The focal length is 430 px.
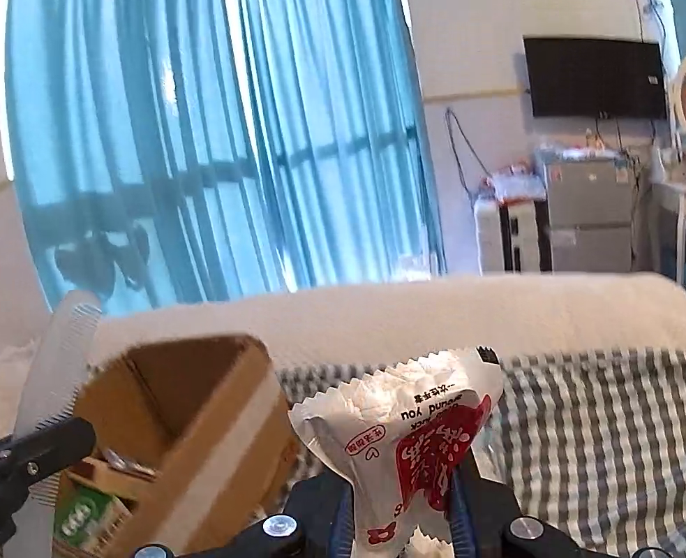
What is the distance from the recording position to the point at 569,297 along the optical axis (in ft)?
1.753

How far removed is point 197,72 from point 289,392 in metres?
1.850

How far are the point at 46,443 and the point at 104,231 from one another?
1.350m

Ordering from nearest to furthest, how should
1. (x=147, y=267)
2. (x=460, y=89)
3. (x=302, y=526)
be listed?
1. (x=302, y=526)
2. (x=147, y=267)
3. (x=460, y=89)

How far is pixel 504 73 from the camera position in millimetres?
1849

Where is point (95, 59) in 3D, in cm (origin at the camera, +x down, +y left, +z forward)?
(-79.1, 88.9, 119.1)

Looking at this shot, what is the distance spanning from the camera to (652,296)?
1.582 ft

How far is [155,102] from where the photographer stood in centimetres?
151.0

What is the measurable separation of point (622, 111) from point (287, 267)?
2.024 meters

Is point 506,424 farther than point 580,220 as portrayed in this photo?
No

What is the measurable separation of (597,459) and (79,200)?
1460 millimetres

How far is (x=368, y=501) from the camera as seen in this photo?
10.2cm

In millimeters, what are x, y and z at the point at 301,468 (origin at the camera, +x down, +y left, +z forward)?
(205, 49, 439)

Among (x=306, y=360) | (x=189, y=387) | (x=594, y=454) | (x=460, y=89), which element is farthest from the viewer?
(x=460, y=89)

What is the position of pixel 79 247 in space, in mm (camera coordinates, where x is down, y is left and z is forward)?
(-125, 846, 1195)

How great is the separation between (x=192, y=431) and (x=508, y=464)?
278 mm

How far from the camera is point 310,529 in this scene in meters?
0.075

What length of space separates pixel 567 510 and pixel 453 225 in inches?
77.94

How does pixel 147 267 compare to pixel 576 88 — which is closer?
pixel 147 267

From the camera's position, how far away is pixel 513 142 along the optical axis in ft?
6.358

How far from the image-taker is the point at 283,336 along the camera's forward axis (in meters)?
0.621

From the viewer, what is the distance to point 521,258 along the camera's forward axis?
67.54 inches

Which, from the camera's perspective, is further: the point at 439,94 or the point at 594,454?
the point at 439,94
